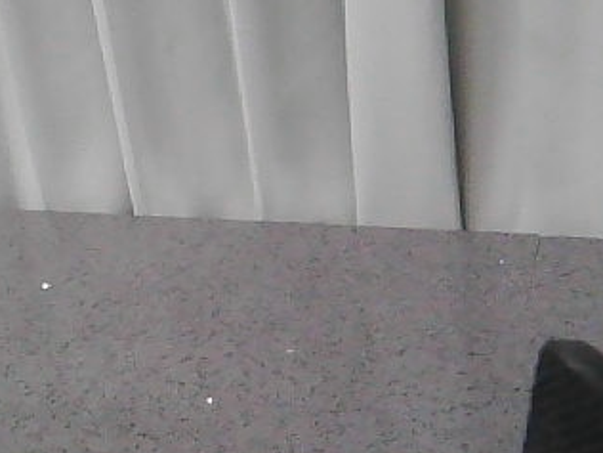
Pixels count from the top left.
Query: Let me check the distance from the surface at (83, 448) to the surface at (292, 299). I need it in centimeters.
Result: 20.8 cm
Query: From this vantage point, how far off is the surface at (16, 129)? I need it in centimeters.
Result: 94.3 cm
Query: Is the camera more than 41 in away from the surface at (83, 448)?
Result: No
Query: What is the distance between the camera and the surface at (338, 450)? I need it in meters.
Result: 0.590 m
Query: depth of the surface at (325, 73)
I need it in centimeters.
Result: 80.7 cm
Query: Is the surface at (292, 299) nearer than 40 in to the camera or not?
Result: Yes
